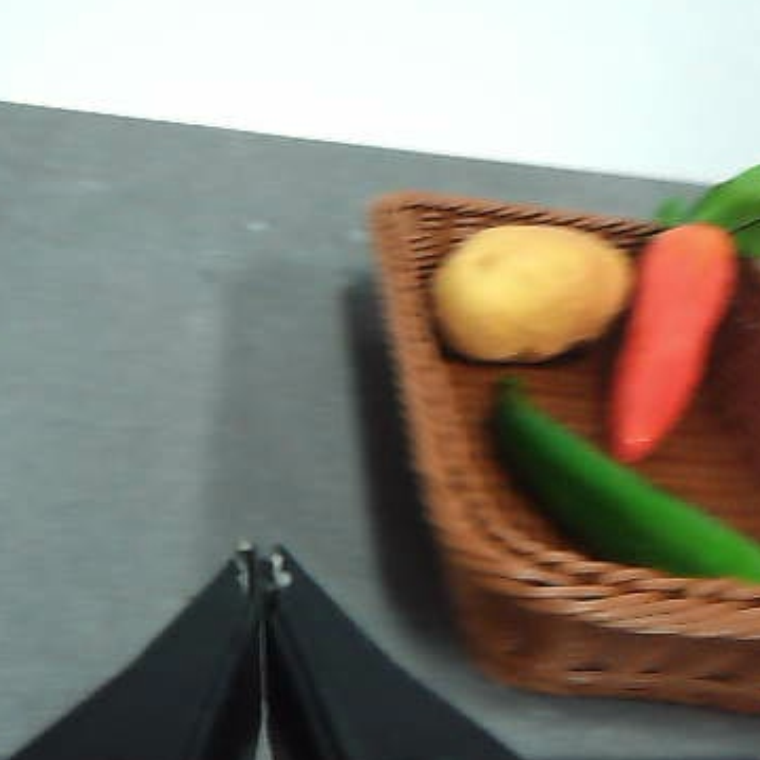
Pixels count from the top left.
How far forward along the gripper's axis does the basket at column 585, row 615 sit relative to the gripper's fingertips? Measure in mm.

85 millimetres

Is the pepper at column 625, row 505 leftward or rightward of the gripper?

right

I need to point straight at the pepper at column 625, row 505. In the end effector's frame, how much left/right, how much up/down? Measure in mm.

right by 118 millimetres; down by 75 millimetres

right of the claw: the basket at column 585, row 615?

yes

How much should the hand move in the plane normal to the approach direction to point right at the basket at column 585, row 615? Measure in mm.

right by 79 millimetres; down by 63 millimetres

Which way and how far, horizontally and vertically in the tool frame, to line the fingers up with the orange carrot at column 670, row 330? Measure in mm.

right by 174 millimetres; down by 50 millimetres

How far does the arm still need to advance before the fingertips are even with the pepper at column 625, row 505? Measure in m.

0.165 metres

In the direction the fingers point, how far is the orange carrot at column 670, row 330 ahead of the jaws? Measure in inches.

10.9 inches

